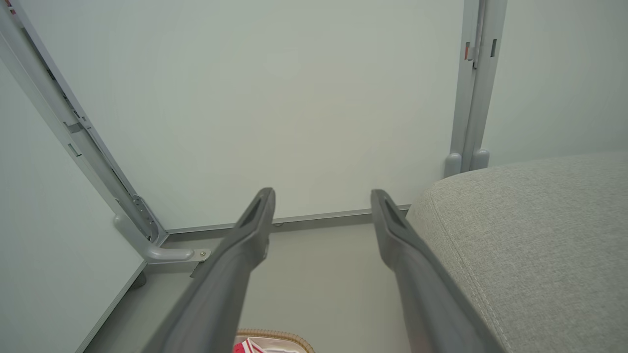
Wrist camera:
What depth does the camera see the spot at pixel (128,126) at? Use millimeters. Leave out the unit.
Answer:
635
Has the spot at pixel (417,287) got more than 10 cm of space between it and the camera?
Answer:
nope
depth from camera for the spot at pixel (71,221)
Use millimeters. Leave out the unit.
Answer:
537
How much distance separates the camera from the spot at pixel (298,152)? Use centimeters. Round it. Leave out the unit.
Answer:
65
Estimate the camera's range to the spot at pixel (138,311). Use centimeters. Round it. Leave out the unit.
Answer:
67
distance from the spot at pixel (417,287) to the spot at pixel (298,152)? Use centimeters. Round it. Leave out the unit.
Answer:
59
